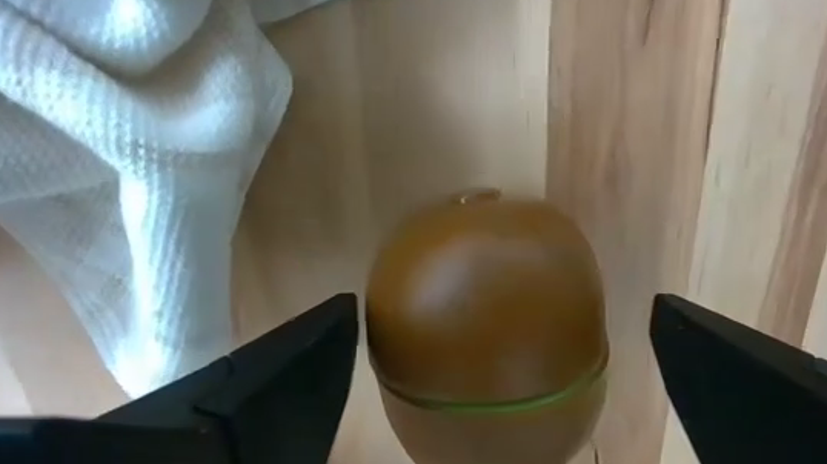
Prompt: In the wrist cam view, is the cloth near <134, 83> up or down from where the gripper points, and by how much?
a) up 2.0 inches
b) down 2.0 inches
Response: a

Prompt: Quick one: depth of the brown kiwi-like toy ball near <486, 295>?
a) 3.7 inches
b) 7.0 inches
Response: a

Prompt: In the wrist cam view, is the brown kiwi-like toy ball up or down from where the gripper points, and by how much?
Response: Up 0.5 inches.

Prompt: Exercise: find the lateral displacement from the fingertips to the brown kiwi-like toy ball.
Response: Left 0.3 inches.

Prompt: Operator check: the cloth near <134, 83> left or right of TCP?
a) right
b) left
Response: b

